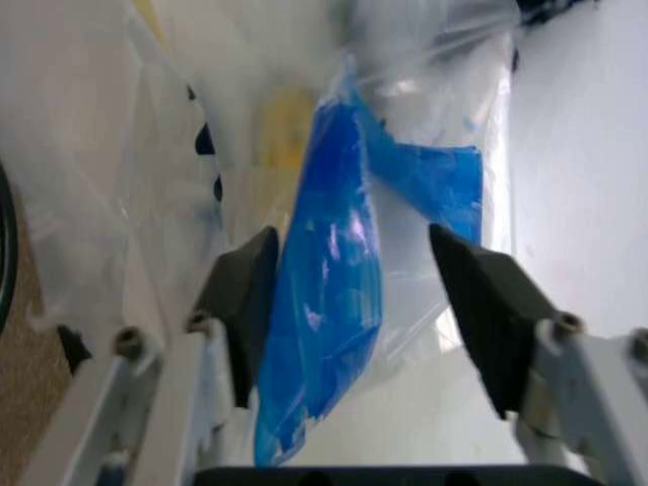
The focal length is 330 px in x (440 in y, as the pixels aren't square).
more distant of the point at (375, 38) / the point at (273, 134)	the point at (273, 134)
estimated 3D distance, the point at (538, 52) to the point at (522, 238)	9.6 cm
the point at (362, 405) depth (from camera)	30.1 cm
